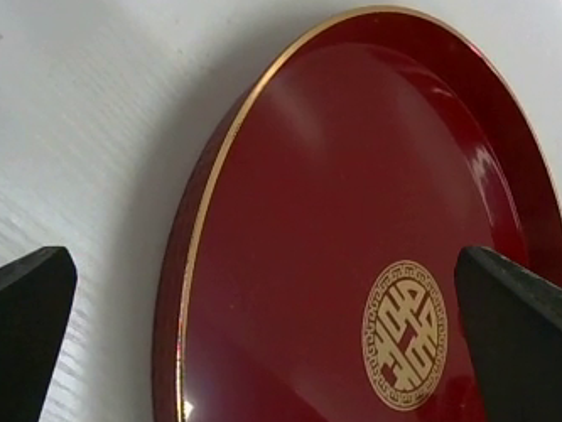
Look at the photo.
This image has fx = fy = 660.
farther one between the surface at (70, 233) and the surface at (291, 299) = the surface at (291, 299)
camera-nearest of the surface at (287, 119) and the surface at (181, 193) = the surface at (181, 193)
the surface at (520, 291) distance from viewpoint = 111 millimeters
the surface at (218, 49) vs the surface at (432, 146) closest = the surface at (218, 49)
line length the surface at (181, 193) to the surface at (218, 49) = 59 millimeters
